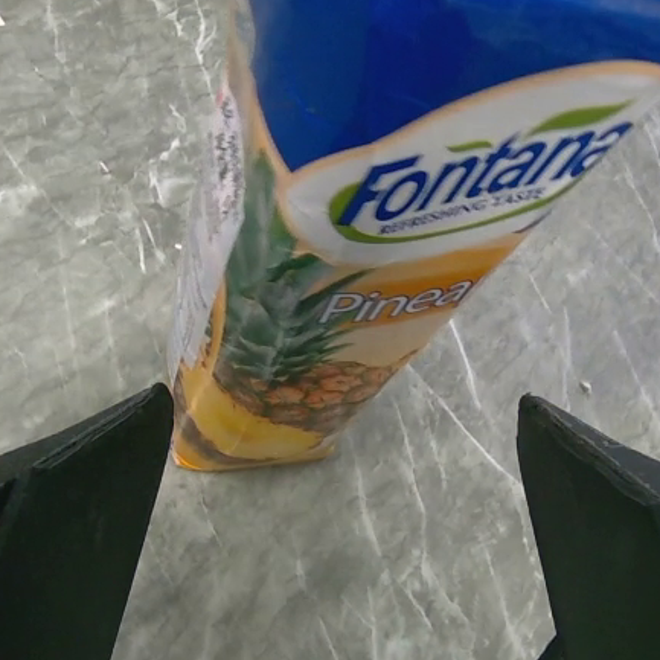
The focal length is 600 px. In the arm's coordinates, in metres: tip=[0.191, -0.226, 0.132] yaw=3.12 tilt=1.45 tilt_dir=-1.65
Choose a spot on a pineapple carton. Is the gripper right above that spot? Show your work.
Pineapple carton: at (407, 116)
Where the gripper would land: (235, 519)
Error right in the image ≈ -0.022 m (measured in the arm's xy plane; from this camera angle, the point appears right of the landing spot)
Error up in the image ≈ 0.007 m
Image right, in the arm's axes = (cos(yaw), sin(yaw)) = (cos(3.12), sin(3.12)) = (-1.000, 0.022)
Image up, in the arm's axes = (-sin(yaw), cos(yaw)) = (-0.022, -1.000)
Move = error right × image right + error up × image up = -0.022 × (-1.000, 0.022) + 0.007 × (-0.022, -1.000) = (0.022, -0.007) m
Target = tip + move = (0.191, -0.226) + (0.022, -0.007) = (0.213, -0.233) m
Length of the move = √(0.022² + (-0.007)²) = 0.023 m
Lined up (within 0.02 m)? 0.023 ≥ 0.02, so no
